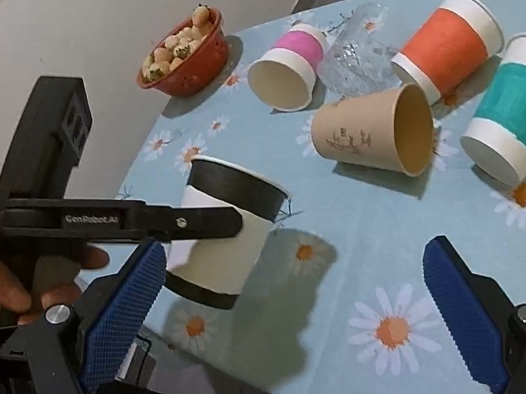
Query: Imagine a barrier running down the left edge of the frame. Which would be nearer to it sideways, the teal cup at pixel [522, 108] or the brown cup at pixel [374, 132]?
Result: the brown cup
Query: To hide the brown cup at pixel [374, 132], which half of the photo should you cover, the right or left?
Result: right
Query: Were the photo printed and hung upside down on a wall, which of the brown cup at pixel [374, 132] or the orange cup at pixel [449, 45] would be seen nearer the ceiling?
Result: the brown cup
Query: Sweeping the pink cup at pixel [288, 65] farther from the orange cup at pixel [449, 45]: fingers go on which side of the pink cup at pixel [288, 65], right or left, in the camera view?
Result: right
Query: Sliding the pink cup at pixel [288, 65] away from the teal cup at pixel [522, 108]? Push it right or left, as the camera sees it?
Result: left
